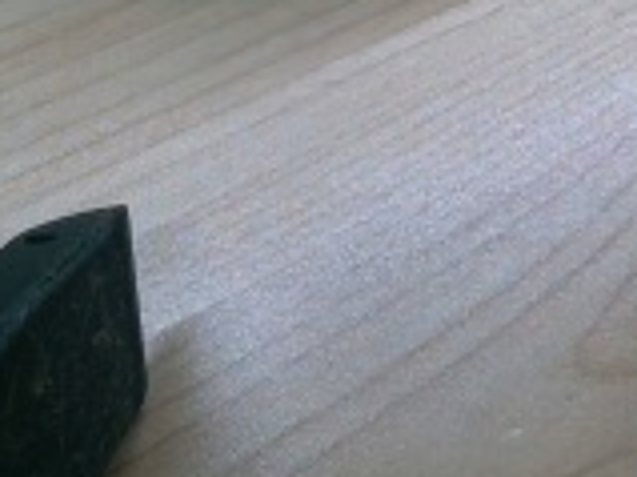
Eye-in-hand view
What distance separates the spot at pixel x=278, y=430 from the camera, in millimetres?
roughly 101 mm
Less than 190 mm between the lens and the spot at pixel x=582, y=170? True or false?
true
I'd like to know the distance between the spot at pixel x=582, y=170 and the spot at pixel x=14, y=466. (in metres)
roughly 0.078 m
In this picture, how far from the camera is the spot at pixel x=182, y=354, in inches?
roughly 4.2 in
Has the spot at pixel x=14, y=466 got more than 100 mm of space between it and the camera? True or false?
false
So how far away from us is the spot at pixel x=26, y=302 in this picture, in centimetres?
roughly 7.2 cm
